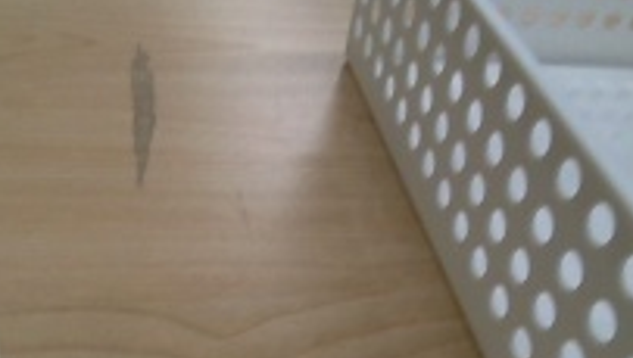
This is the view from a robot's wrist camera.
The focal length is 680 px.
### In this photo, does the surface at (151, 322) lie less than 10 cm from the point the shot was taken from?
no

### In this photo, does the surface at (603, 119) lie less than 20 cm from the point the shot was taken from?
no

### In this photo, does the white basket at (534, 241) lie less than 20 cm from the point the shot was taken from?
yes

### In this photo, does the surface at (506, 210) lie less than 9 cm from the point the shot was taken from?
no

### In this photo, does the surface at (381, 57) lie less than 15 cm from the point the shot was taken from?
no

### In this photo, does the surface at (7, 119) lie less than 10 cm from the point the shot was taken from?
no

